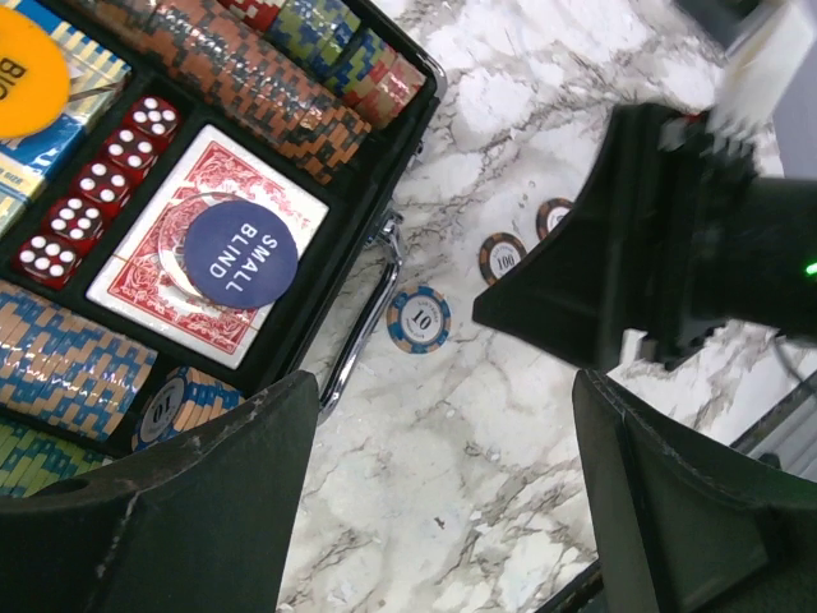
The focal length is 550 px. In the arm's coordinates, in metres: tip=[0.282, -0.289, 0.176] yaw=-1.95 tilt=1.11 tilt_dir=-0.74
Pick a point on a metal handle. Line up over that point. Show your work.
Metal handle: at (388, 236)
Going straight down, the gripper lands at: (273, 381)
Offset right in the picture ≈ 0.046 m
Offset up in the picture ≈ 0.074 m
Picture right, in the arm's axes = (cos(yaw), sin(yaw)) = (cos(-1.95), sin(-1.95)) = (-0.370, -0.929)
Picture up, in the arm's axes = (-sin(yaw), cos(yaw)) = (0.929, -0.370)
Move = offset right × picture right + offset up × picture up = 0.046 × (-0.370, -0.929) + 0.074 × (0.929, -0.370) = (0.052, -0.070) m
New position = tip + move = (0.282, -0.289) + (0.052, -0.070) = (0.334, -0.359) m
Length of the move = √(0.052² + (-0.070)²) = 0.087 m
Already lined up (within 0.02 m)? 0.087 ≥ 0.02, so no
